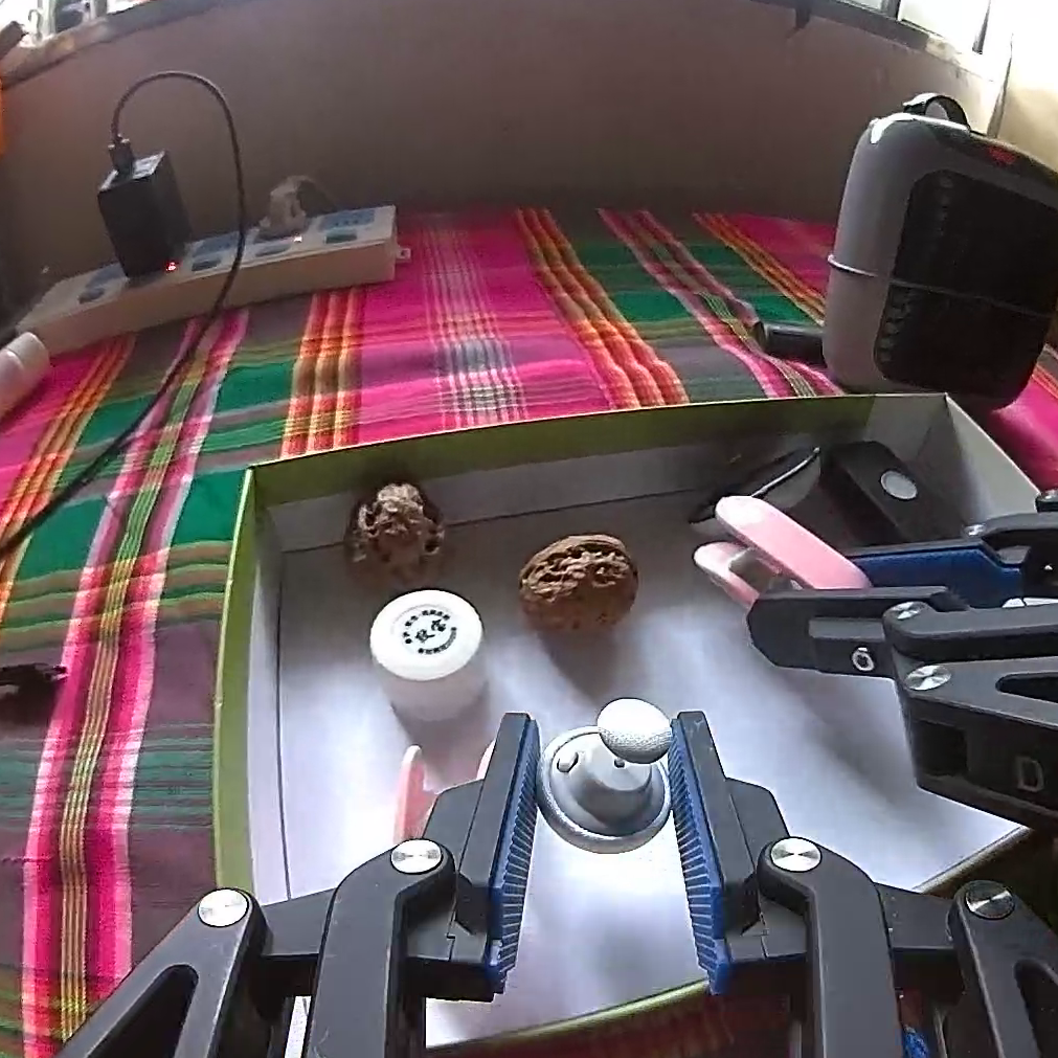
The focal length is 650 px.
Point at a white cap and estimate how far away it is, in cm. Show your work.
Position in the image: (424, 638)
Edge pixels: (424, 590), (430, 719)
Apparent size = sqrt((430 - 424)**2 + (719 - 590)**2) = 129 px
Actual size ~ 3.1 cm
Depth = focal length * actual size / apparent size = 650 * 3.1 / 129 = 15.6 cm
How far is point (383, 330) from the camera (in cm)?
27.9
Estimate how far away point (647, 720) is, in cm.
10.3
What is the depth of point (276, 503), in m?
0.17
